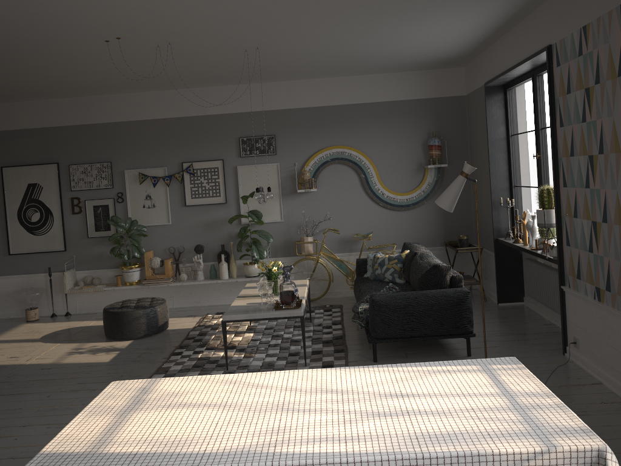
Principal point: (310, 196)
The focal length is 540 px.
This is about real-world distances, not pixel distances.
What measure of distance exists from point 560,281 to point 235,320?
2.81 meters

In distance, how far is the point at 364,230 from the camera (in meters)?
7.35

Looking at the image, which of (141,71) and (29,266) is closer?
(141,71)

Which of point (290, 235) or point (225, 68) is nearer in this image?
point (225, 68)

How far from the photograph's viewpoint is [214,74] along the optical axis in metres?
6.56

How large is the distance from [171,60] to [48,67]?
4.14 ft

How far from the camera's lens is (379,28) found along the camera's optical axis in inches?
197

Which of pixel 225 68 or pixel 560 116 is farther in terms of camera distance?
pixel 225 68

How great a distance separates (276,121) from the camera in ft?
24.1

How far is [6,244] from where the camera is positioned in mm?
7525

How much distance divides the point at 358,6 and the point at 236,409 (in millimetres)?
3293

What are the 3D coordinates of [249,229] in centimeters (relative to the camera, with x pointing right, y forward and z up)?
(-84, 740, -45)

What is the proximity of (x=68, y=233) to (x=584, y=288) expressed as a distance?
21.1 feet

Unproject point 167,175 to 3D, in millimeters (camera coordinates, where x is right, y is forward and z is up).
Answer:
(-1973, 7412, 294)

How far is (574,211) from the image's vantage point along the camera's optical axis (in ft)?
14.0

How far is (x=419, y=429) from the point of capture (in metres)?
1.82

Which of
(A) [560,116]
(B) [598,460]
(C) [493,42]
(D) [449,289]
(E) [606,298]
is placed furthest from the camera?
(C) [493,42]

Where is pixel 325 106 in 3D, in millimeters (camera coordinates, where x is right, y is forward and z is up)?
(211, 7309, 1223)

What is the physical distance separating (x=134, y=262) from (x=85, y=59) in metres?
3.12

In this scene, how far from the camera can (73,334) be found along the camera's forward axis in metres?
6.42

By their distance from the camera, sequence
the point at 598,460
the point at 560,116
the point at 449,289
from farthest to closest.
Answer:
the point at 449,289
the point at 560,116
the point at 598,460

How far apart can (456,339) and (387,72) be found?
12.1 feet

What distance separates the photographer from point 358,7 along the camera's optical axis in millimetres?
4311
